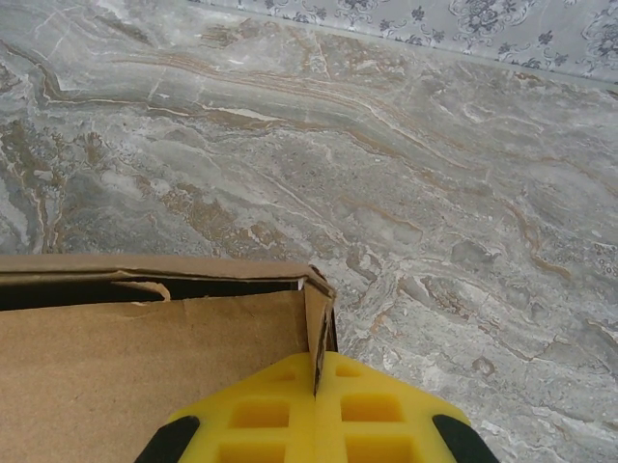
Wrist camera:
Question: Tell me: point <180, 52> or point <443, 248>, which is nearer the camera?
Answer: Point <443, 248>

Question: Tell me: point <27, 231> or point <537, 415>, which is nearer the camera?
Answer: Point <537, 415>

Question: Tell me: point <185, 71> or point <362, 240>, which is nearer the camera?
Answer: Point <362, 240>

